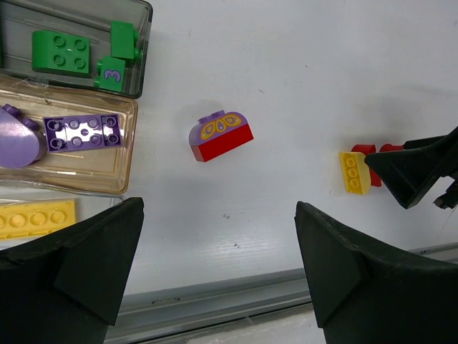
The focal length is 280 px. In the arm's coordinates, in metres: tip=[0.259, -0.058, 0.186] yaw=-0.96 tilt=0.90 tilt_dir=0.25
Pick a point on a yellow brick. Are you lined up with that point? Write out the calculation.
Yellow brick: at (355, 170)
Spot straight below the gripper: (159, 180)
Gap right in the picture ≈ 0.268 m
Gap up in the picture ≈ 0.009 m
Picture right, in the arm's axes = (cos(yaw), sin(yaw)) = (cos(-0.96), sin(-0.96)) = (0.574, -0.819)
Picture up, in the arm's axes = (-sin(yaw), cos(yaw)) = (0.819, 0.574)
Move = gap right × picture right + gap up × picture up = 0.268 × (0.574, -0.819) + 0.009 × (0.819, 0.574) = (0.161, -0.214) m
Target = tip + move = (0.259, -0.058) + (0.161, -0.214) = (0.420, -0.272) m
Distance to move = √(0.161² + (-0.214)²) = 0.268 m
Lined up (within 0.02 m)? 0.268 ≥ 0.02, so no
